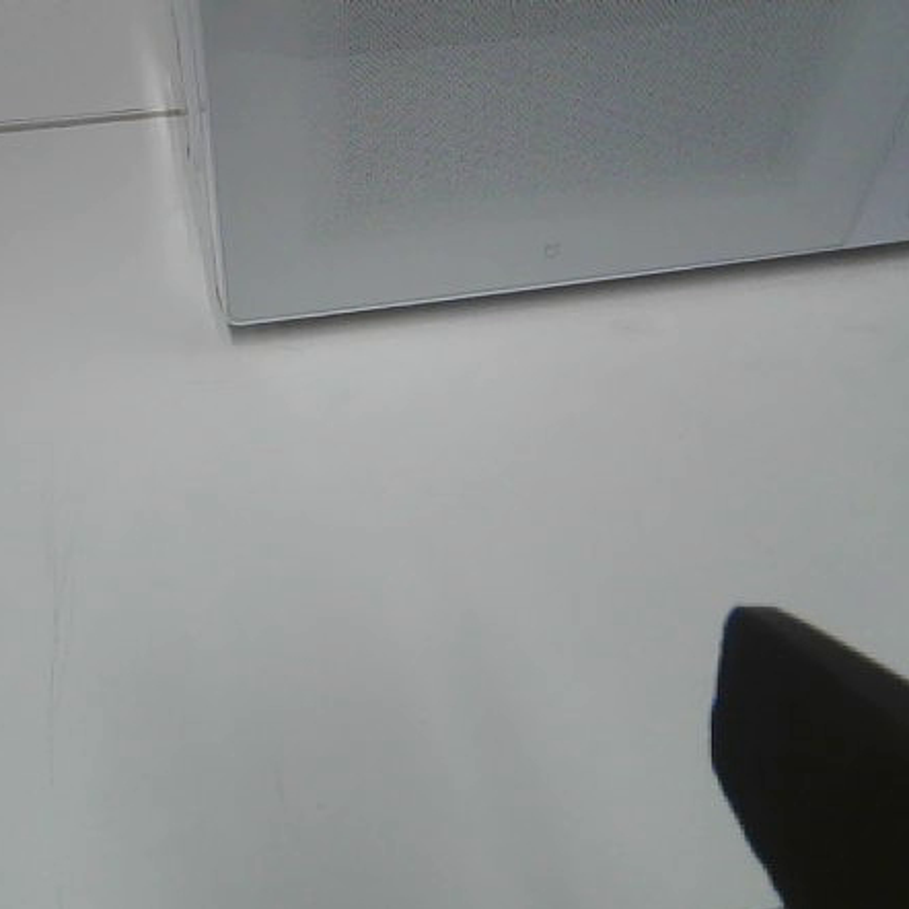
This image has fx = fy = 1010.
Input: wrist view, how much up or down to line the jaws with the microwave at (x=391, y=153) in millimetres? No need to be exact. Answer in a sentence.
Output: That's 34 millimetres up, gripper frame.
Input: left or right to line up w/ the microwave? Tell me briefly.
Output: Looks like right.
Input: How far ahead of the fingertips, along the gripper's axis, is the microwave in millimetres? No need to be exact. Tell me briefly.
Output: 374 millimetres from the fingertips.
